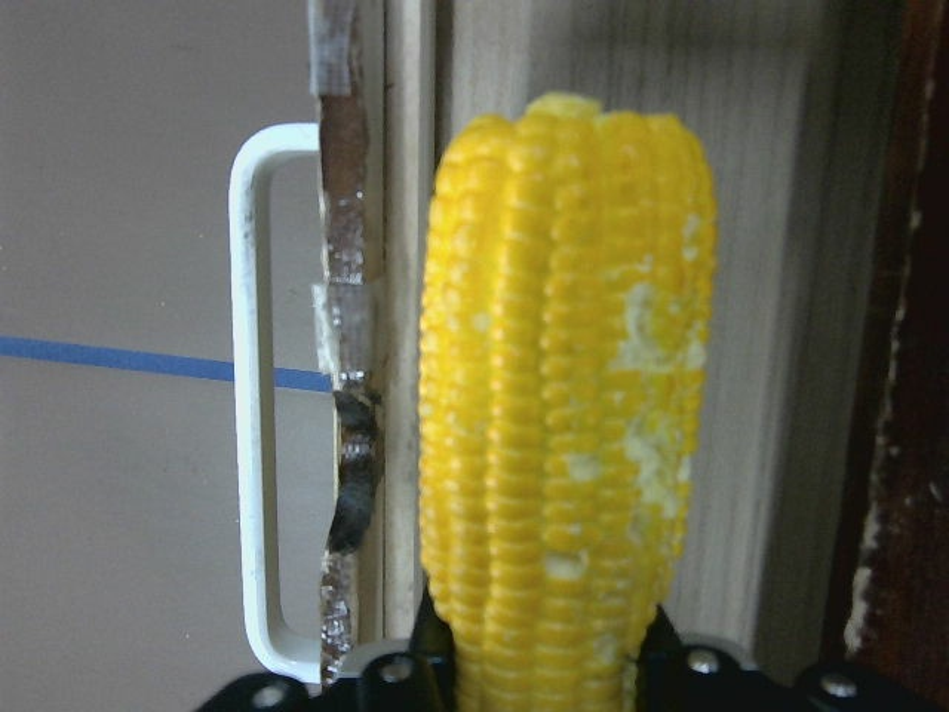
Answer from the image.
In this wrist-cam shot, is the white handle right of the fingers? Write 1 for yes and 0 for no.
0
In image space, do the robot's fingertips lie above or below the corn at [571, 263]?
below
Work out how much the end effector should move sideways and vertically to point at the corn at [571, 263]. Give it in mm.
right 2 / up 78
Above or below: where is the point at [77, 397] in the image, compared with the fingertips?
above
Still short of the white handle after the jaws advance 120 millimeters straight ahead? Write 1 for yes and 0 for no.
0
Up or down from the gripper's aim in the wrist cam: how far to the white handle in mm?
down 42
